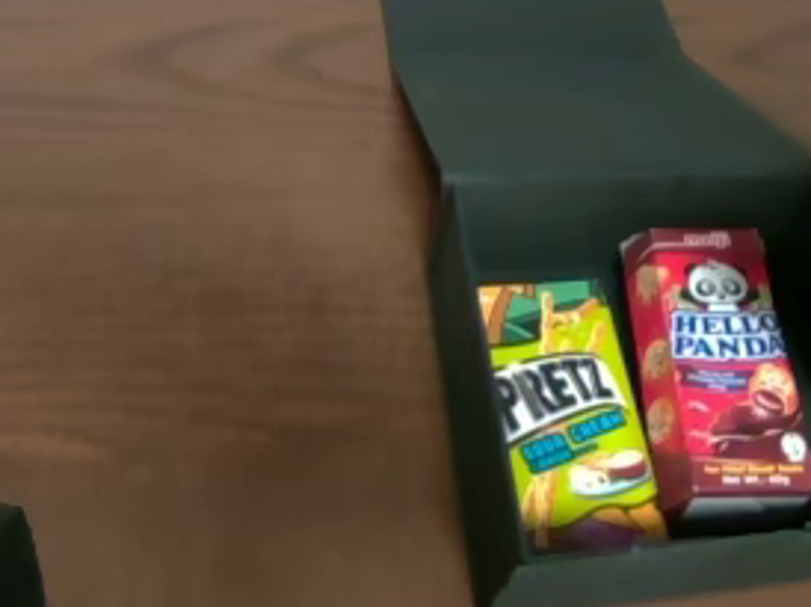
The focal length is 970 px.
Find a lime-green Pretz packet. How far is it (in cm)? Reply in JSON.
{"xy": [560, 380], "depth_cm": 45.0}
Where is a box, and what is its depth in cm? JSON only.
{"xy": [593, 143], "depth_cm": 51.1}
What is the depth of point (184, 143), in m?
0.545
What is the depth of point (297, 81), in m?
0.587
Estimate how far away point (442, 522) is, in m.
0.436
